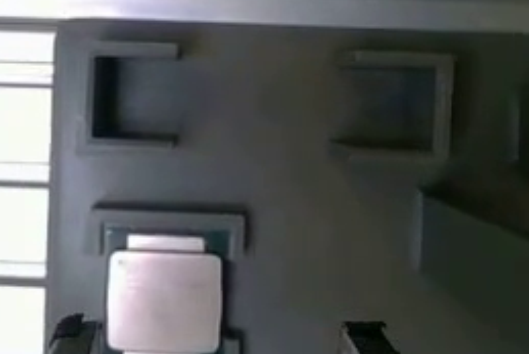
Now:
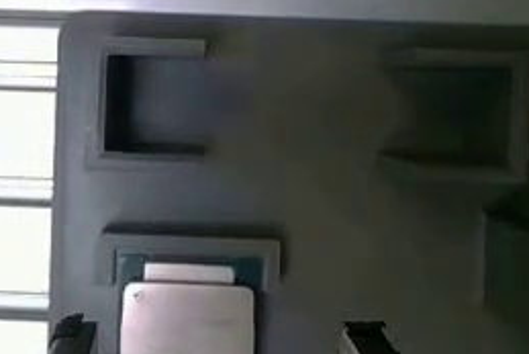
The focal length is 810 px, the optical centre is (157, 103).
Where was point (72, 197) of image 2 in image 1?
[66, 179]
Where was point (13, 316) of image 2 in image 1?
[16, 282]
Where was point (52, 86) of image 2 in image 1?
[48, 83]
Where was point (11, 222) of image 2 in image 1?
[14, 200]
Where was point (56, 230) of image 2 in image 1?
[52, 208]
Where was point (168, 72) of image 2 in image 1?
[149, 70]
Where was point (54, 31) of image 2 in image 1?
[50, 36]
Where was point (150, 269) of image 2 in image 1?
[132, 240]
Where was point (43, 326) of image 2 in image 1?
[42, 292]
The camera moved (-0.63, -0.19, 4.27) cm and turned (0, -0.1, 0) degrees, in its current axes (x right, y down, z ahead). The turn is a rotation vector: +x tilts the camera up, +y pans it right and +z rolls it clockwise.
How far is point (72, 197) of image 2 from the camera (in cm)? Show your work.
Match in image 1: (66, 179)
Lens distortion: small
With the camera's turn undone = (66, 179) rotated by (0, 0.1, 0) degrees = (67, 179)
Shift in y = 179 - 197 = -18 px
Pixels from centre = 179 - 103 = 76 px
Depth = (focal length * move down - pixels from centre * move ahead) / shift = (810 * (-0.19) - 76 * 4.27) / (-18) = (-153.9 - 324.52) / (-18) = -478.42 / (-18) = 26.6 cm
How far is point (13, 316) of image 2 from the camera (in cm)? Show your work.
Match in image 1: (16, 282)
Lens distortion: small
With the camera's turn undone = (16, 282) rotated by (0, 0.1, 0) degrees = (17, 282)
Shift in y = 282 - 316 = -34 px
Pixels from centre = 282 - 103 = 179 px
Depth = (focal length * move down - pixels from centre * move ahead) / shift = (810 * (-0.19) - 179 * 4.27) / (-34) = (-153.9 - 764.33) / (-34) = -918.23 / (-34) = 27.0 cm
